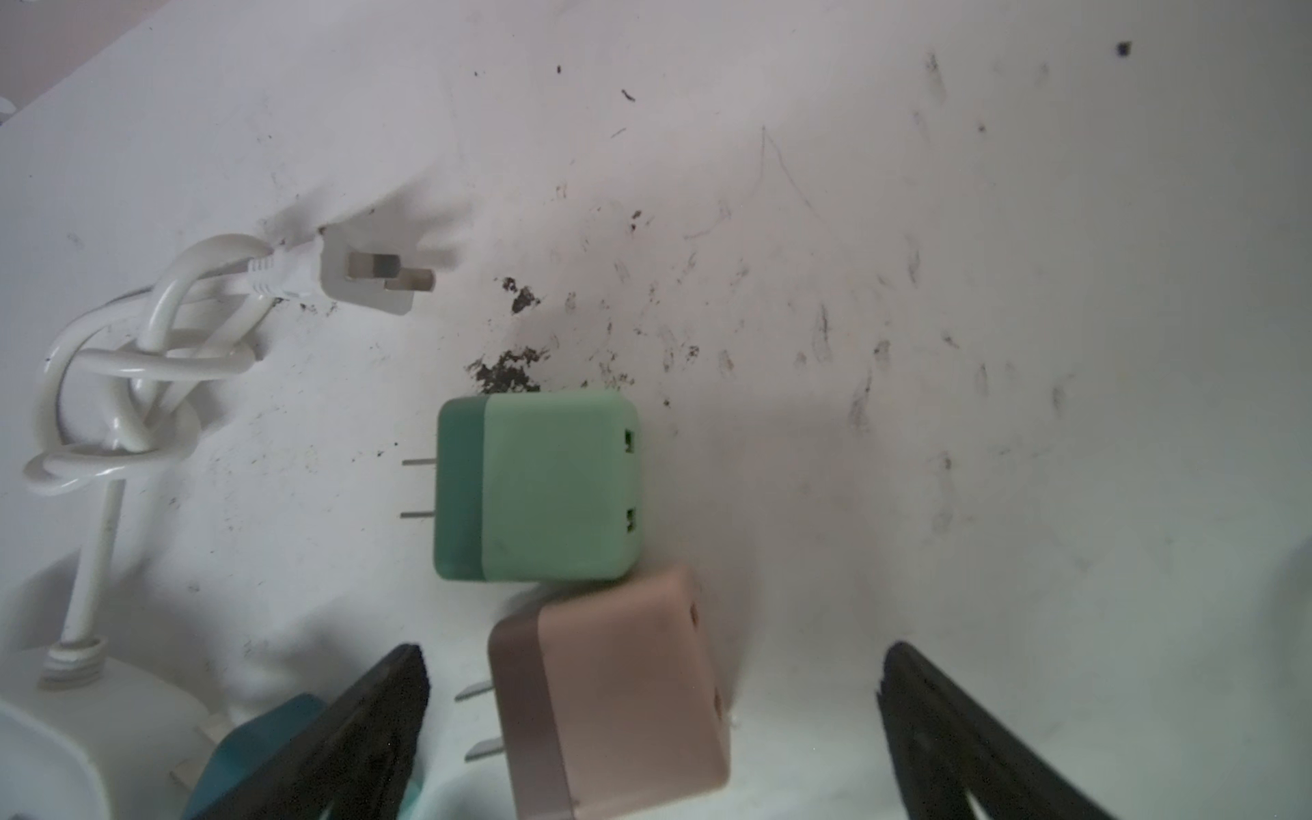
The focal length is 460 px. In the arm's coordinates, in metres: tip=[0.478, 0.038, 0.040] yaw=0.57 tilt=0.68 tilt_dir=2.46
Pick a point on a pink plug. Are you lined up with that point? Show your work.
Pink plug: at (624, 709)
Where the gripper would land if it went straight down: (651, 662)
Error right in the picture ≈ -0.006 m
Error up in the picture ≈ -0.009 m
Picture right, in the arm's axes = (cos(yaw), sin(yaw)) = (cos(0.57), sin(0.57)) = (0.842, 0.540)
Picture up, in the arm's axes = (-sin(yaw), cos(yaw)) = (-0.540, 0.842)
Move = error right × picture right + error up × picture up = -0.006 × (0.842, 0.540) + (-0.009) × (-0.540, 0.842) = (0.000, -0.011) m
New position = tip + move = (0.478, 0.038) + (0.000, -0.011) = (0.478, 0.027) m
Distance to move = √(0.000² + (-0.011)²) = 0.011 m
Lined up (within 0.02 m)? 0.011 < 0.02, so yes
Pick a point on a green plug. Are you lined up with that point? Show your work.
Green plug: at (554, 482)
Where the gripper would land if it went straight down: (651, 662)
Error right in the picture ≈ -0.021 m
Error up in the picture ≈ 0.035 m
Picture right, in the arm's axes = (cos(yaw), sin(yaw)) = (cos(0.57), sin(0.57)) = (0.842, 0.540)
Picture up, in the arm's axes = (-sin(yaw), cos(yaw)) = (-0.540, 0.842)
Move = error right × picture right + error up × picture up = -0.021 × (0.842, 0.540) + 0.035 × (-0.540, 0.842) = (-0.037, 0.018) m
New position = tip + move = (0.478, 0.038) + (-0.037, 0.018) = (0.441, 0.056) m
Distance to move = √((-0.037)² + 0.018²) = 0.041 m
Lined up (within 0.02 m)? 0.041 ≥ 0.02, so no
